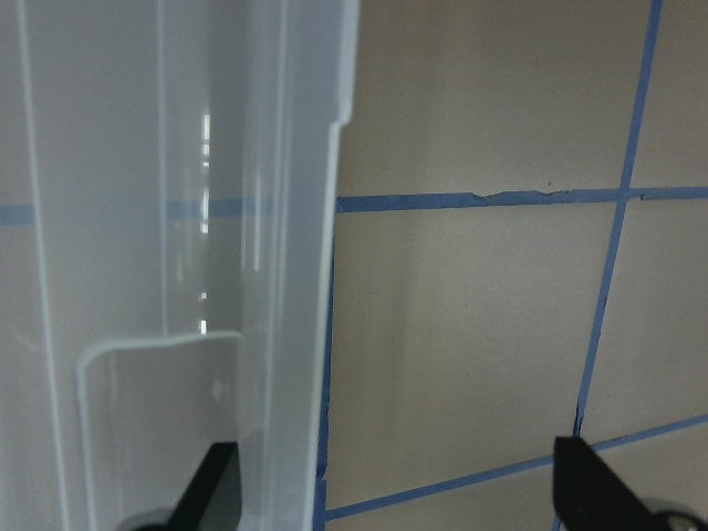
camera-nearest of point (586,512) and point (250,456) = point (586,512)
line length point (686,37) to point (446,108) (centimeters) = 20
lens-to-point (693,339) distance (centimeters) = 48
